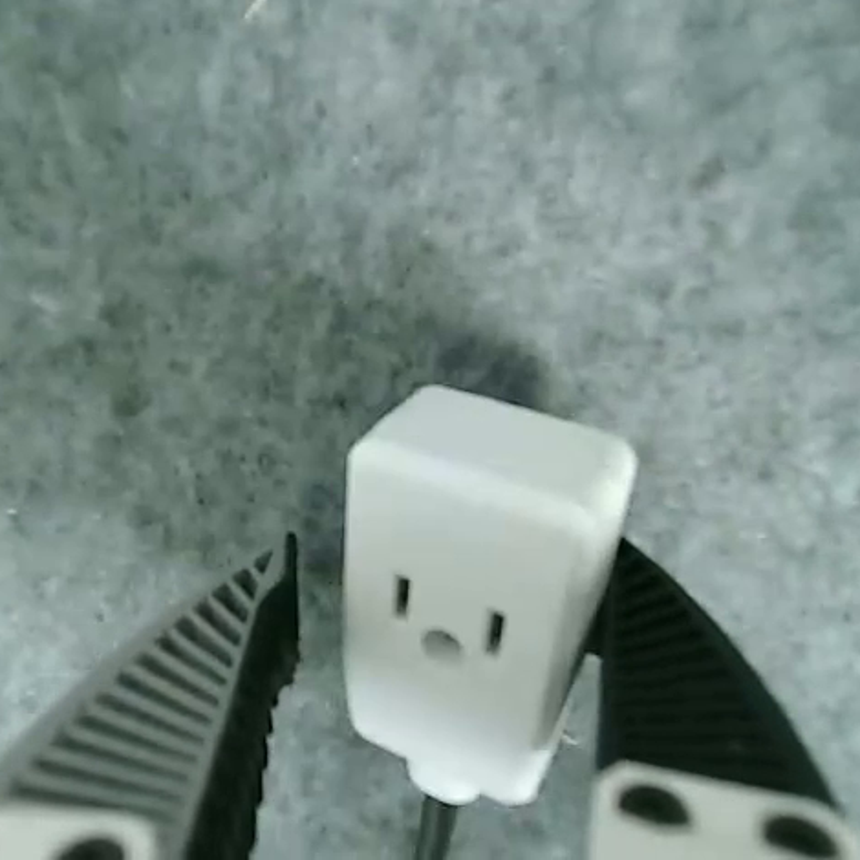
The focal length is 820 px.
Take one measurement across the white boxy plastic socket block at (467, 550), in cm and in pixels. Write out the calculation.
Actual size ≈ 5.1 cm
Endpoints: (406, 761), (511, 404)
Size in the image = √((511 - 406)² + (761 - 404)²) = 372 px
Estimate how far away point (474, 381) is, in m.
0.115
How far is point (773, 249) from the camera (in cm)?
10.8
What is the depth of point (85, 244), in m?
0.110
